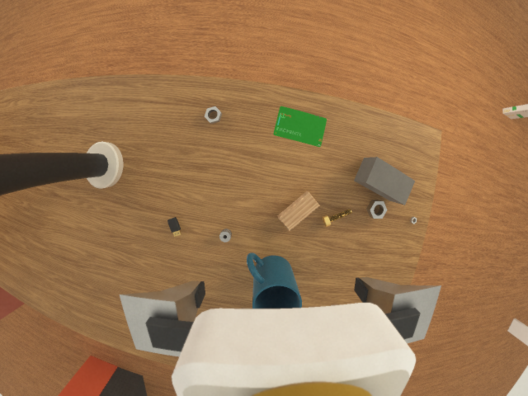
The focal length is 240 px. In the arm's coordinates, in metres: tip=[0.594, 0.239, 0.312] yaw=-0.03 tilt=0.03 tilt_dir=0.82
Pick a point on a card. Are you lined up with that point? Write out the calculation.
Card: pixel (299, 126)
Going straight down, the gripper lands at: (266, 207)
Gap right in the picture: about 0.058 m
Gap up in the picture: about 0.140 m
Picture right, in the arm's axes = (cos(yaw), sin(yaw)) = (cos(-0.03), sin(-0.03)) = (1.000, -0.030)
Picture up, in the arm's axes = (-sin(yaw), cos(yaw)) = (0.030, 1.000)
Move = gap right * picture right + gap up * picture up = 0.058 * (1.000, -0.030) + 0.140 * (0.030, 1.000) = (0.062, 0.138) m
Goal = tip + move = (0.594, 0.239) + (0.062, 0.138) = (0.656, 0.377) m
Distance to move = sqrt(0.062^2 + 0.138^2) = 0.151 m
Lined up (within 0.02 m)? 0.151 >= 0.02, so no
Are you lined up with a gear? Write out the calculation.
Gear: pixel (225, 237)
Going straight down, the gripper lands at: (266, 207)
Gap right in the picture: about -0.072 m
Gap up in the picture: about -0.051 m
Picture right, in the arm's axes = (cos(yaw), sin(yaw)) = (cos(-0.03), sin(-0.03)) = (1.000, -0.030)
Picture up, in the arm's axes = (-sin(yaw), cos(yaw)) = (0.030, 1.000)
Move = gap right * picture right + gap up * picture up = -0.072 * (1.000, -0.030) + (-0.051) * (0.030, 1.000) = (-0.074, -0.049) m
Goal = tip + move = (0.594, 0.239) + (-0.074, -0.049) = (0.520, 0.190) m
Distance to move = sqrt((-0.074)^2 + (-0.049)^2) = 0.089 m
Lined up (within 0.02 m)? 0.089 >= 0.02, so no
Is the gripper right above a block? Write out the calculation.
Block: pixel (298, 210)
Going straight down, the gripper lands at: (266, 207)
Gap right in the picture: about 0.052 m
Gap up in the picture: about -0.003 m
Picture right, in the arm's axes = (cos(yaw), sin(yaw)) = (cos(-0.03), sin(-0.03)) = (1.000, -0.030)
Picture up, in the arm's axes = (-sin(yaw), cos(yaw)) = (0.030, 1.000)
Move = gap right * picture right + gap up * picture up = 0.052 * (1.000, -0.030) + (-0.003) * (0.030, 1.000) = (0.052, -0.005) m
Goal = tip + move = (0.594, 0.239) + (0.052, -0.005) = (0.646, 0.234) m
Distance to move = sqrt(0.052^2 + (-0.005)^2) = 0.052 m
Lined up (within 0.02 m)? 0.052 >= 0.02, so no
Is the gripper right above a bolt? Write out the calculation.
Bolt: pixel (335, 217)
Going straight down, the gripper lands at: (266, 207)
Gap right in the picture: about 0.121 m
Gap up in the picture: about -0.017 m
Picture right, in the arm's axes = (cos(yaw), sin(yaw)) = (cos(-0.03), sin(-0.03)) = (1.000, -0.030)
Picture up, in the arm's axes = (-sin(yaw), cos(yaw)) = (0.030, 1.000)
Move = gap right * picture right + gap up * picture up = 0.121 * (1.000, -0.030) + (-0.017) * (0.030, 1.000) = (0.120, -0.021) m
Goal = tip + move = (0.594, 0.239) + (0.120, -0.021) = (0.714, 0.218) m
Distance to move = sqrt(0.120^2 + (-0.021)^2) = 0.122 m
Lined up (within 0.02 m)? 0.122 >= 0.02, so no
